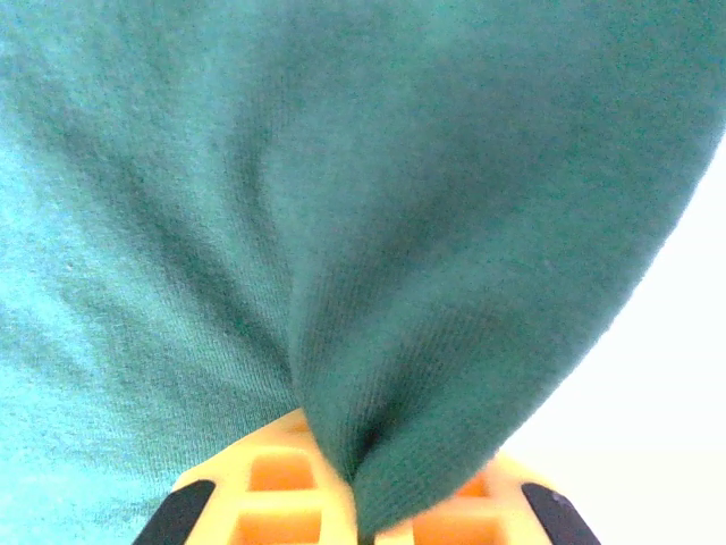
the surface at (x=72, y=218) observed depth: 9.2 cm
d(the surface at (x=72, y=218), the surface at (x=64, y=506)): 7.3 cm
camera range to the surface at (x=364, y=252): 8.0 cm
the surface at (x=233, y=181) vs the surface at (x=508, y=492) nearer camera: the surface at (x=508, y=492)
the surface at (x=250, y=298) observed depth: 9.4 cm
viewer distance to the surface at (x=78, y=363): 9.9 cm
camera range to the surface at (x=64, y=506): 11.0 cm
the surface at (x=508, y=492)–the surface at (x=364, y=252) distance: 4.3 cm
